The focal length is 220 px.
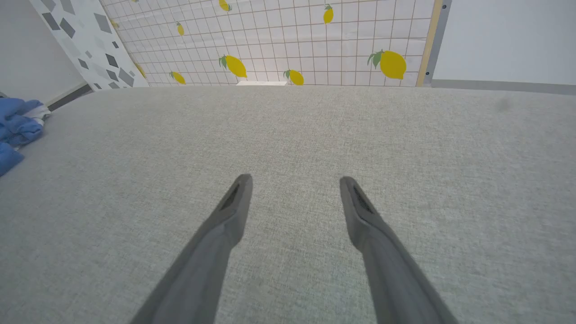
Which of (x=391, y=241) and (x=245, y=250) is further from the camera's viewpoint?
(x=245, y=250)

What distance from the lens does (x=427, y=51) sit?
64.1cm

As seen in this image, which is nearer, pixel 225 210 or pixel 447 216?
pixel 225 210

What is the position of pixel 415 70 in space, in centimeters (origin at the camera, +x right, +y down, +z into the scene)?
(39.3, -27.9, 68.5)

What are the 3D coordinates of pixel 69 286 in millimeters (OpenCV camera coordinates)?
(-154, 88, 146)

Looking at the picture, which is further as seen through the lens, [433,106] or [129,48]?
[129,48]

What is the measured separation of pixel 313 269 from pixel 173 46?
42.63 inches

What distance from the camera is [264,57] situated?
82.6 cm

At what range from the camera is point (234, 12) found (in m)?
0.75

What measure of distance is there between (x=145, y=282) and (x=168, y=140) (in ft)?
0.53

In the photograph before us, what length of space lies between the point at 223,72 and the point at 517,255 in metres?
1.00

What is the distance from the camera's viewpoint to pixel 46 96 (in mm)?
1415

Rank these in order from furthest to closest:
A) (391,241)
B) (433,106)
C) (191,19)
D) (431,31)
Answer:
1. (191,19)
2. (431,31)
3. (433,106)
4. (391,241)

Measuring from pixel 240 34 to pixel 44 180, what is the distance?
2.423 ft

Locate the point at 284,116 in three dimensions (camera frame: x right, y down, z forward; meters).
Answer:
(-0.005, -0.051, 0.261)

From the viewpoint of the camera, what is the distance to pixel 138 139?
0.27 m

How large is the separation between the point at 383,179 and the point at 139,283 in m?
0.18

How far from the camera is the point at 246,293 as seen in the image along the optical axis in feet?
0.42

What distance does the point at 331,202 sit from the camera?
0.16 m

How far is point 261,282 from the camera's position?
0.428 feet

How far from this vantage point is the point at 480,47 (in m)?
0.72

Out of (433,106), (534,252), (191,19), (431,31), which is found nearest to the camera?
(534,252)

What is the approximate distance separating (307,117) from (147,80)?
3.906 ft
